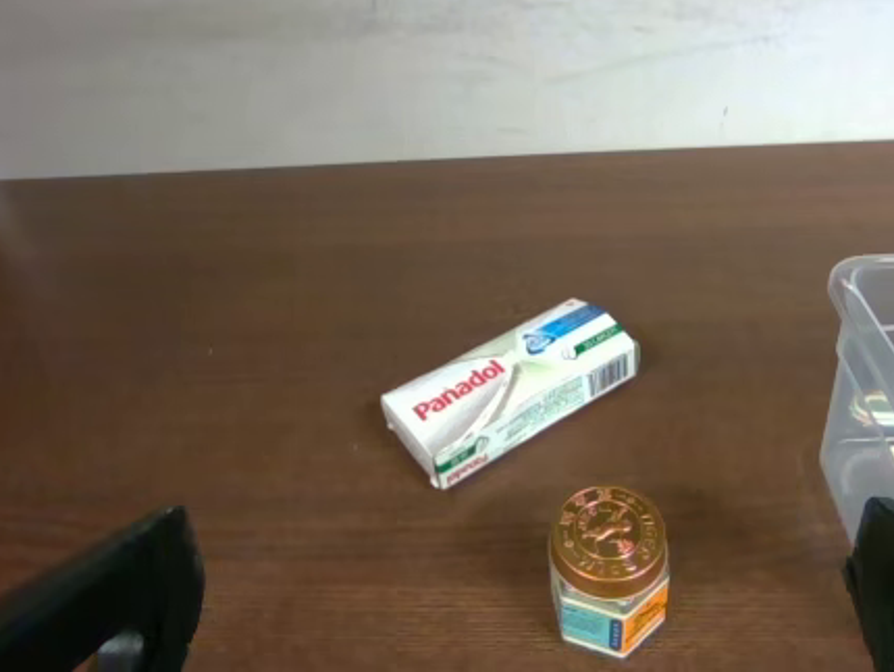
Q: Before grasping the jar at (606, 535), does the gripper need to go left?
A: nope
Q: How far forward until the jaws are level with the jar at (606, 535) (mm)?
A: 96 millimeters
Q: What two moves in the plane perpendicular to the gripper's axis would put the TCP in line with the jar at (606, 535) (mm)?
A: right 25 millimeters, down 97 millimeters
